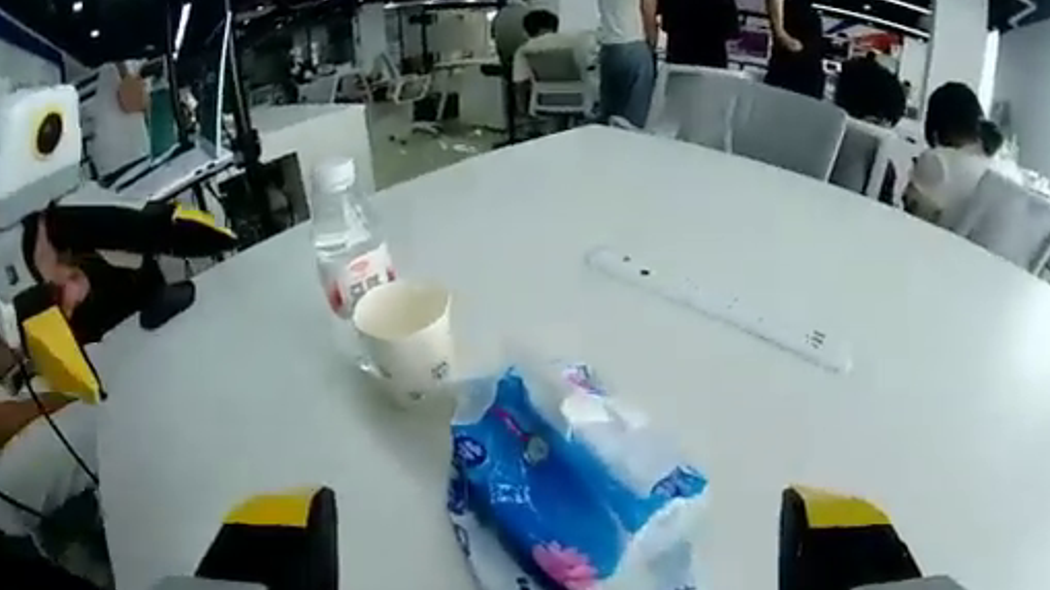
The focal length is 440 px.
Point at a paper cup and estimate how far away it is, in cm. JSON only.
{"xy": [417, 335], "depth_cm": 28.2}
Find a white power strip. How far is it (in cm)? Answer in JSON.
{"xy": [815, 345], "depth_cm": 37.3}
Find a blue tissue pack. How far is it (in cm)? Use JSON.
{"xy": [578, 487], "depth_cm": 20.5}
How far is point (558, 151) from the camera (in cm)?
91.7
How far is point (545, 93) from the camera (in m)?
2.66
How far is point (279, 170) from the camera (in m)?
1.58
